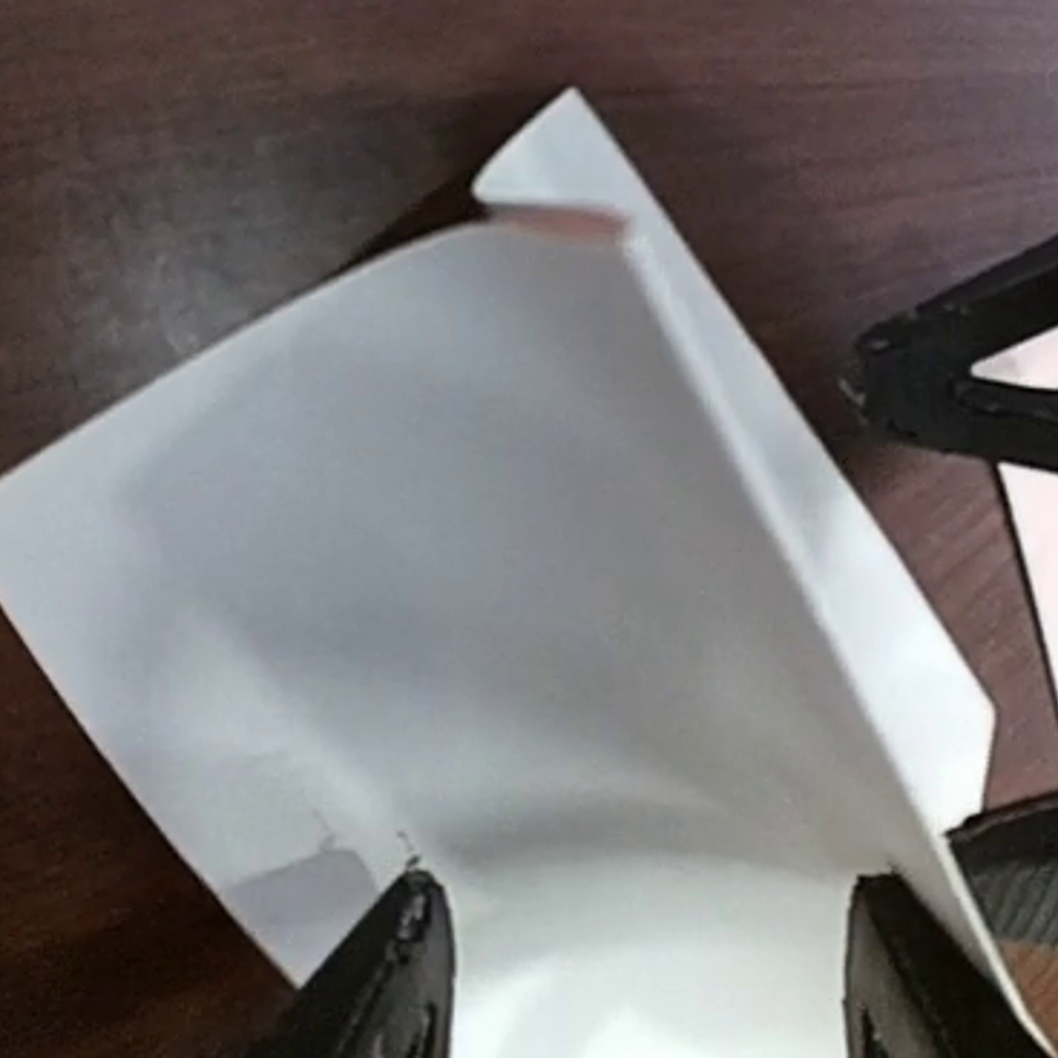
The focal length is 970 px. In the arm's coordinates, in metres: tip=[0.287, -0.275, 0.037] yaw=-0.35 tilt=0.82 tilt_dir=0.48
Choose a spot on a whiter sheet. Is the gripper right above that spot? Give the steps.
Whiter sheet: pixel (478, 570)
Going straight down, the gripper lands at: (514, 852)
Gap right in the image ≈ -0.007 m
Gap up in the image ≈ 0.037 m
Image right, in the arm's axes = (cos(yaw), sin(yaw)) = (cos(-0.35), sin(-0.35)) = (0.939, -0.343)
Image up, in the arm's axes = (-sin(yaw), cos(yaw)) = (0.343, 0.939)
Move = gap right × image right + gap up × image up = -0.007 × (0.939, -0.343) + 0.037 × (0.343, 0.939) = (0.006, 0.037) m
Goal = tip + move = (0.287, -0.275) + (0.006, 0.037) = (0.293, -0.238) m
Length of the move = √(0.006² + 0.037²) = 0.037 m
Lined up (within 0.02 m)? 0.037 ≥ 0.02, so no
